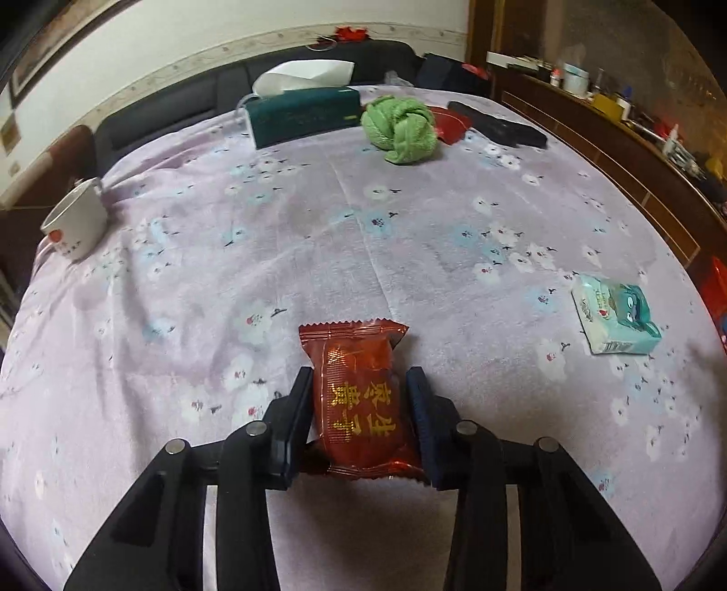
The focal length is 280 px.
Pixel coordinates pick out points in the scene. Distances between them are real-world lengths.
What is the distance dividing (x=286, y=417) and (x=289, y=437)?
0.011 m

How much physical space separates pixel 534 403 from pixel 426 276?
3.82 inches

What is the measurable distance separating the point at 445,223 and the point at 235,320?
15.9 cm

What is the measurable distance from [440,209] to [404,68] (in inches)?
51.24

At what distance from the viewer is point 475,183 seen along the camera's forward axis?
0.764 ft

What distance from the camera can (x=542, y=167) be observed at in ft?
0.887

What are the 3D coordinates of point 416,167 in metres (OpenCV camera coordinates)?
(0.053, -0.132, 0.248)

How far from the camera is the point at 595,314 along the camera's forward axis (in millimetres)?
147

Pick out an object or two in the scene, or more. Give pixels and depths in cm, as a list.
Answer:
- tablecloth (409, 218): 19.9 cm
- red snack packet (359, 400): 9.3 cm

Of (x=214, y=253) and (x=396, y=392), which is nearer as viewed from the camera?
(x=396, y=392)

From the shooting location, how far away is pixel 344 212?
0.204 meters

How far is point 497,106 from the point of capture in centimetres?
44.0

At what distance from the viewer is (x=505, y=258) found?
176 millimetres

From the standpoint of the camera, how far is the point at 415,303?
0.155 metres

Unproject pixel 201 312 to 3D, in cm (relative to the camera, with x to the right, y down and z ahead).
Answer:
(-9.8, 0.6, 15.1)

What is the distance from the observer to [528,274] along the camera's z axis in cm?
16.8

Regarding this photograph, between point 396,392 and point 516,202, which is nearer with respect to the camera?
point 396,392

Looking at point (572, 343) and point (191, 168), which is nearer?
point (572, 343)
